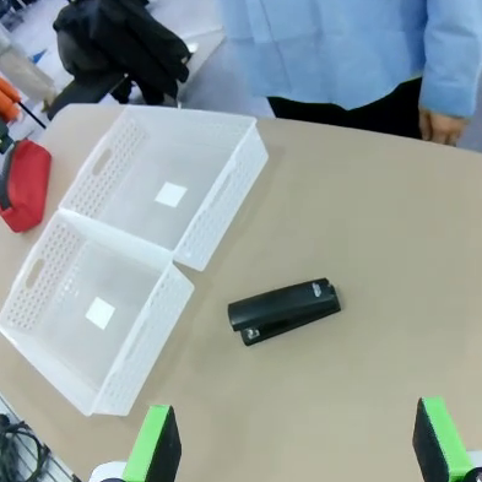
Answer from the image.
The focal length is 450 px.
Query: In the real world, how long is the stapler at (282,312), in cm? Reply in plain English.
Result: The physical length of the stapler at (282,312) comes to roughly 11.5 cm.
